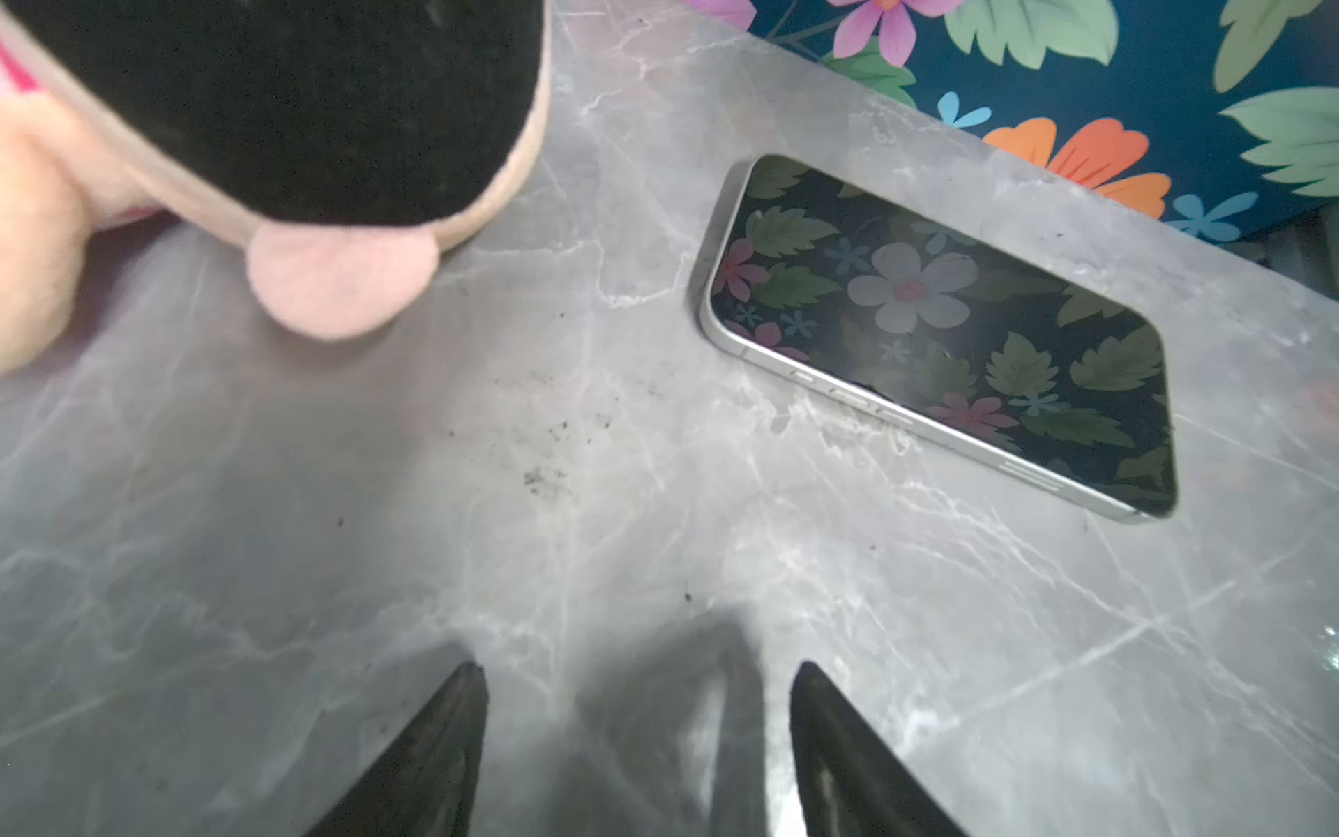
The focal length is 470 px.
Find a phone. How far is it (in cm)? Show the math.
Location: (943, 333)
Opposite edges: (707, 232), (1172, 432)
Apparent size = sqrt((1172 - 707)**2 + (432 - 232)**2) = 506 px
Physical size ~ 15.3 cm
Distance from the camera = focal length * physical size / apparent size = 470 * 15.3 / 506 = 14.2 cm
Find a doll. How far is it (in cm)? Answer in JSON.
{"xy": [277, 109], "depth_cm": 7.0}
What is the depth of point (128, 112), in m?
0.072
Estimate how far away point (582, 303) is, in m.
0.136
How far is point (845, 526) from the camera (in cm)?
12.4
